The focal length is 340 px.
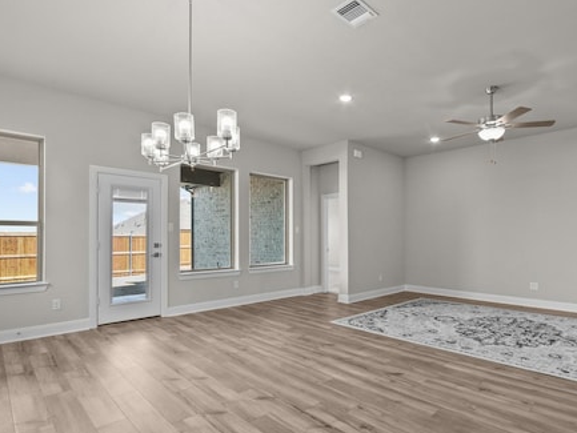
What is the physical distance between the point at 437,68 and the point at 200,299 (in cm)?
471

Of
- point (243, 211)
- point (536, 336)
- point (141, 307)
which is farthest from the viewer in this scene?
point (243, 211)

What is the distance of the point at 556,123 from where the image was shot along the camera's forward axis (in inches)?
200

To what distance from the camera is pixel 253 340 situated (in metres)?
4.01

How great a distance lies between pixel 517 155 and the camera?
5.88 m

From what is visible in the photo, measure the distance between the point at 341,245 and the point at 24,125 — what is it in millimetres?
4831

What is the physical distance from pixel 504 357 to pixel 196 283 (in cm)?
445

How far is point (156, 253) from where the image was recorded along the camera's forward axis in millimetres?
5292

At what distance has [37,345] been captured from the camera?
404cm

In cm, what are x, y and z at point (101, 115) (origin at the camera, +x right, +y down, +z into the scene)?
(-246, -133, 498)

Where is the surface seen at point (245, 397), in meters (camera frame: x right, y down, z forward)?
(-0.31, 1.38, 2.55)

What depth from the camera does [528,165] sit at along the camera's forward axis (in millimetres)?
5739

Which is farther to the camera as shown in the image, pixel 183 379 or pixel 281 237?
pixel 281 237

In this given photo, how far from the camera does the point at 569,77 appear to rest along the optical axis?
367cm

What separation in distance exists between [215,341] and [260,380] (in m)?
1.29

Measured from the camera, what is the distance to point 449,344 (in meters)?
3.61

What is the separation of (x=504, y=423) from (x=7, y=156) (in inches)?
223

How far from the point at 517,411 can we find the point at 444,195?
532 cm

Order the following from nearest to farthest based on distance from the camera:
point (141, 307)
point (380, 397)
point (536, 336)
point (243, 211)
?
point (380, 397) < point (536, 336) < point (141, 307) < point (243, 211)

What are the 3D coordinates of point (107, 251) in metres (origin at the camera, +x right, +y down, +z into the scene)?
(-2.42, 0.49, 4.91)

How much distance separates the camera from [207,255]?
6071 mm

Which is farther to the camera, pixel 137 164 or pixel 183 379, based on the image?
pixel 137 164

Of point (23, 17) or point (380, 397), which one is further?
point (23, 17)
